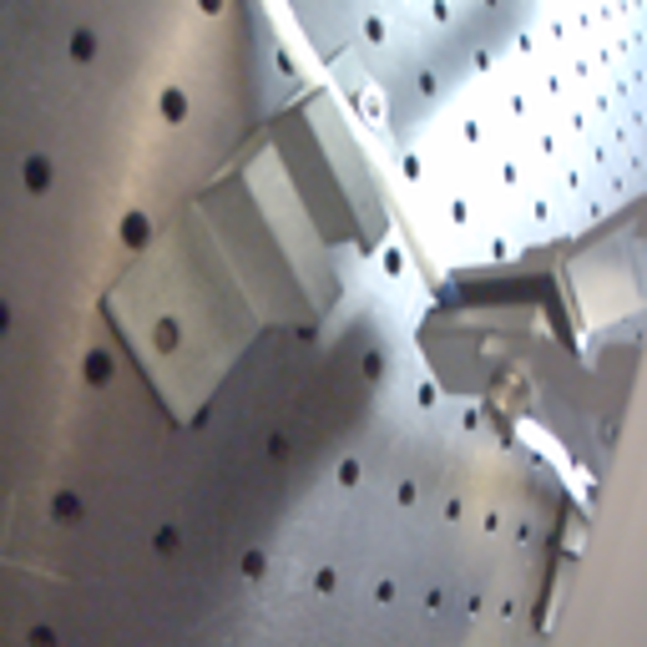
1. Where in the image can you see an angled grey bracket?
(240, 240)
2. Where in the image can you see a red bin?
red bin not visible
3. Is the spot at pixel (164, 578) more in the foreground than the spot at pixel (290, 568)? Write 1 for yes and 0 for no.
1
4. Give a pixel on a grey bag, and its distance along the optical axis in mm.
grey bag not visible
